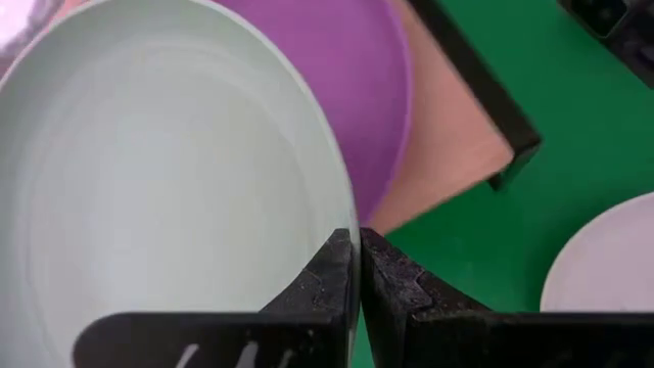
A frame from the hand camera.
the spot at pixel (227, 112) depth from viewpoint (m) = 0.13
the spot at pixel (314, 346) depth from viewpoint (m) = 0.04
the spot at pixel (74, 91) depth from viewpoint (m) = 0.15
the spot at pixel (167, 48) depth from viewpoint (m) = 0.14
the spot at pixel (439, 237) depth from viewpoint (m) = 0.30
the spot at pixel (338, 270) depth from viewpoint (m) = 0.07
